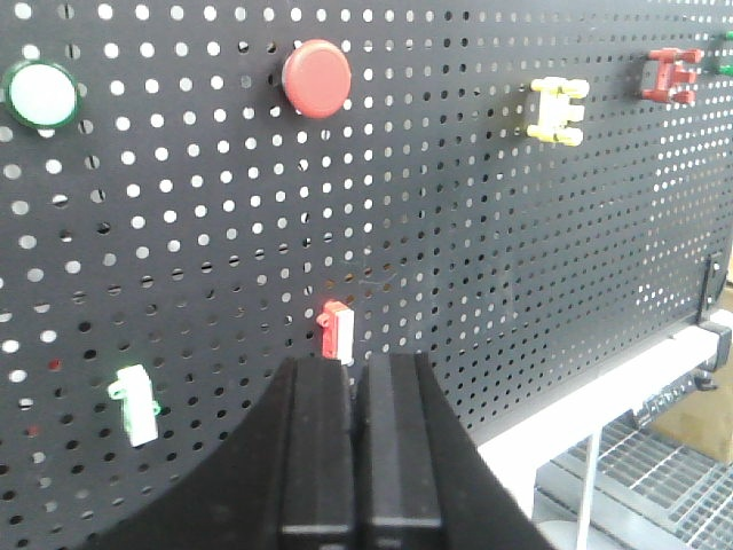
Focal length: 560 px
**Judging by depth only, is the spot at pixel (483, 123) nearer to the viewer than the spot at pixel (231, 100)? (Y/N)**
N

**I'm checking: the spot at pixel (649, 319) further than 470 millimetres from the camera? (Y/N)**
Y

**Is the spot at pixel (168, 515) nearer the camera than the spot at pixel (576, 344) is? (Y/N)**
Y

